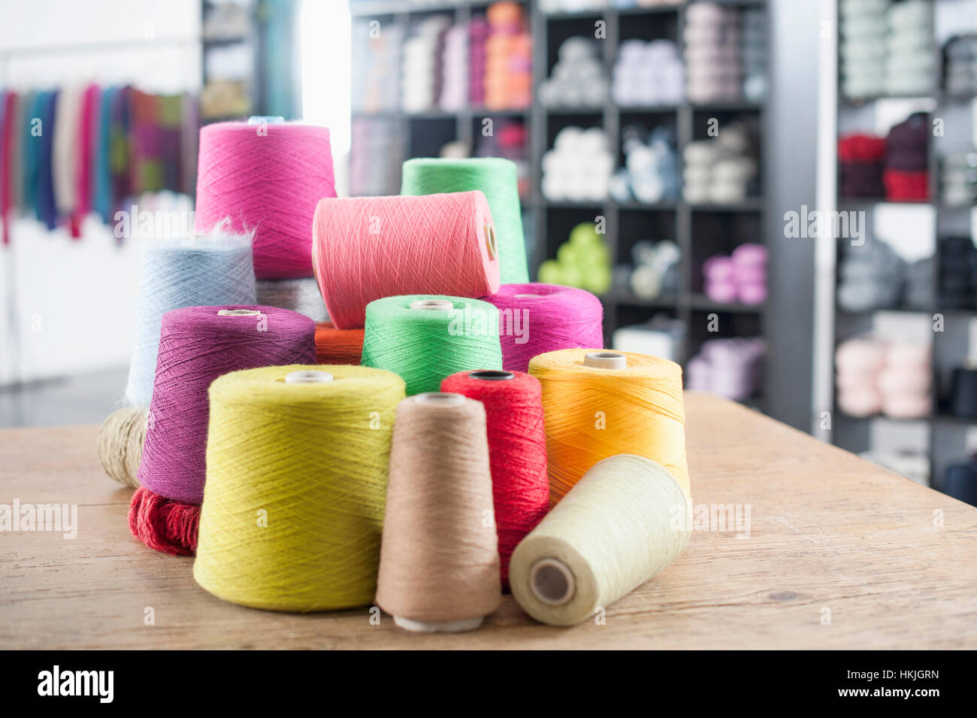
### Check whether the beige thread spool at (x=439, y=518) measures more than 49 millimeters from side to side. Reply YES or NO.
YES

### Quick one: is the yellow thread spool at (x=297, y=486) under 200 millimeters wide? Reply YES or NO.
YES

### Tell me how wide the green thread spool at (x=430, y=338) is.
116 millimeters wide.

### Determine the length of the pink thread spool at (x=401, y=249).
I make the pink thread spool at (x=401, y=249) about 176 millimeters.

